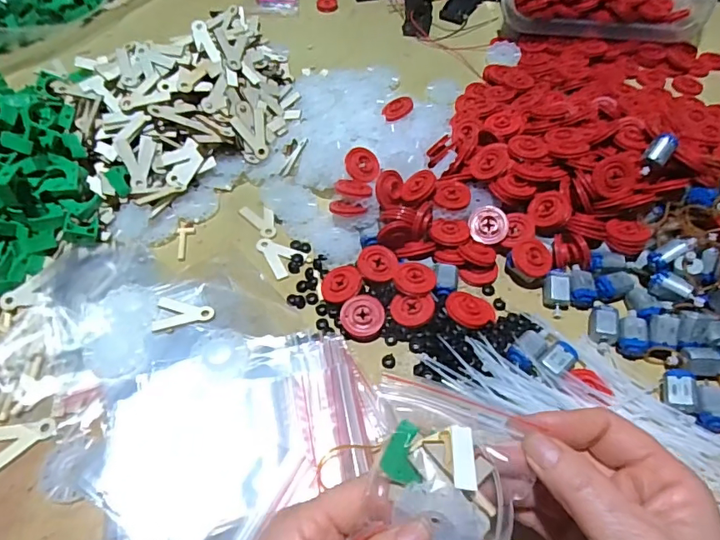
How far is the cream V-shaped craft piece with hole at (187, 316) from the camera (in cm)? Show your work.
Edges: (157, 304), (214, 316)
True size: about 4.5 cm
Apparent size = sqrt((214 - 157)^2 + (316 - 304)^2) = 58 px
Focal length: about 500 px
Distance = focal length * true size / apparent size = 500 * 4.5 / 58 = 38.8 cm
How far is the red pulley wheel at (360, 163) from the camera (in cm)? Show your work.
Edges: (344, 165), (379, 165)
True size: about 3.2 cm
Apparent size = 379 - 344 = 35 px
Distance = focal length * true size / apparent size = 500 * 3.2 / 35 = 45.7 cm
